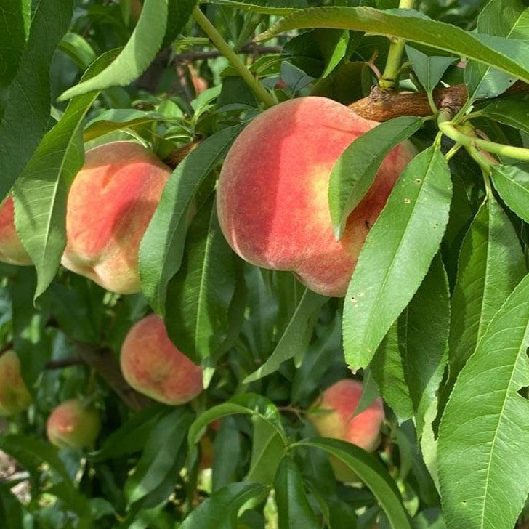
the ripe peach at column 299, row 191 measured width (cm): 7.3
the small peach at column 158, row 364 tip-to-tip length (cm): 6.1
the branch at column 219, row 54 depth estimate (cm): 78.6
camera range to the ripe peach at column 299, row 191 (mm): 441
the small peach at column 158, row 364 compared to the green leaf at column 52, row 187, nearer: green leaf
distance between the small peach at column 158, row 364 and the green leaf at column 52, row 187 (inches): 11.7
